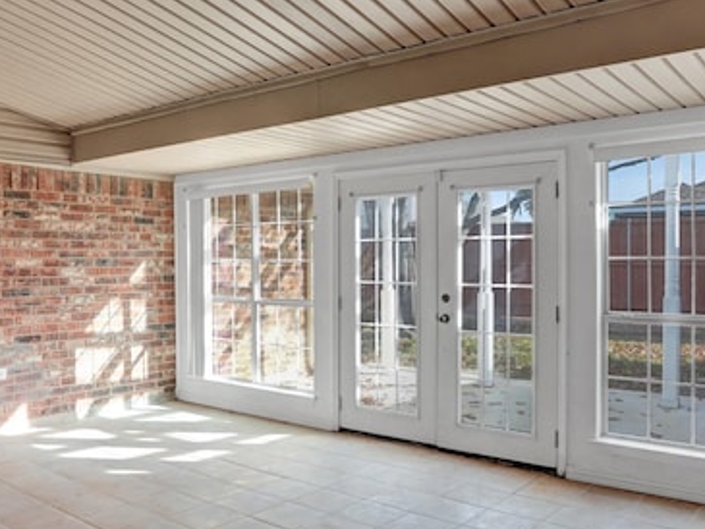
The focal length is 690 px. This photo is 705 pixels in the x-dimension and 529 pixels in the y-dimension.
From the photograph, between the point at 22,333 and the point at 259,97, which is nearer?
the point at 259,97

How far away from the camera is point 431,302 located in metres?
5.78

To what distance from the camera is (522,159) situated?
5.24 m

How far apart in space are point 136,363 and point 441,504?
13.7ft

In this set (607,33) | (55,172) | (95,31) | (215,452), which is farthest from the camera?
(55,172)

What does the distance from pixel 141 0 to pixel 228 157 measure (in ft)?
8.35

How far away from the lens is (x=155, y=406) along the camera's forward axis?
747cm

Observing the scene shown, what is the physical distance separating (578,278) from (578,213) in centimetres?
47

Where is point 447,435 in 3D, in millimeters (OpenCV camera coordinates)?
(763, 1384, 5683)

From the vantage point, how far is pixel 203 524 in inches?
163

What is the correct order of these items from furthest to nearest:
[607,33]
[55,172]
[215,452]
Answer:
1. [55,172]
2. [215,452]
3. [607,33]

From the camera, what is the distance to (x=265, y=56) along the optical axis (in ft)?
14.7

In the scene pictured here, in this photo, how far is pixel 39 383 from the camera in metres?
6.59

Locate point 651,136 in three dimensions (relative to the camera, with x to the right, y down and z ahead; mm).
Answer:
(2002, -864, 4685)

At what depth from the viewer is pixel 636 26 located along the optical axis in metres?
3.34

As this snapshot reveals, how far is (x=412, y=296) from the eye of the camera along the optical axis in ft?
19.5

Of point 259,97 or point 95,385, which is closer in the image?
point 259,97

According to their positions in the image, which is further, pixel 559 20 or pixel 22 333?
pixel 22 333

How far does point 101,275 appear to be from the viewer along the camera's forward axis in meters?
7.06

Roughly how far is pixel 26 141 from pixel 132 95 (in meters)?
1.55

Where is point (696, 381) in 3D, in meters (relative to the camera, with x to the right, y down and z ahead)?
(2.30, 0.78, 4.73)

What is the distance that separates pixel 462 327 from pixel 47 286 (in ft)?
13.0

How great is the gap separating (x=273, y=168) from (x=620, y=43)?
3988 mm
